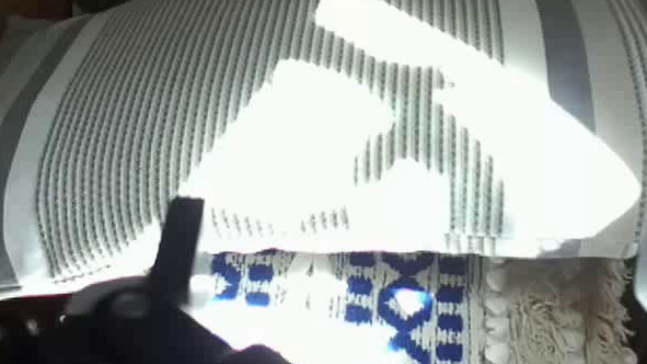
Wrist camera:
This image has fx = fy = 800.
How far is point (495, 208) from me, looking through this camera? Report lengths in inches. Digits only. 18.5
What's the distance to point (385, 26) from the camera position? Report lengths in inches. Digits only. 20.9
how far away is point (385, 26) from point (58, 157)
Report lengths in inches. Digits only. 9.3
Ranking point (58, 157) and point (112, 306) by distance from the camera, which comes out farther? point (58, 157)
Find the distance between point (627, 294) and the camera. Report lengths in inches. Digits only. 23.7
What's the as-the-crow-flies distance from point (627, 294) to point (112, 306)? Report lengths in inches. Digits only. 21.7
Please report the distance between the lens and point (586, 98). Report lengths in inches. Digits only. 18.7
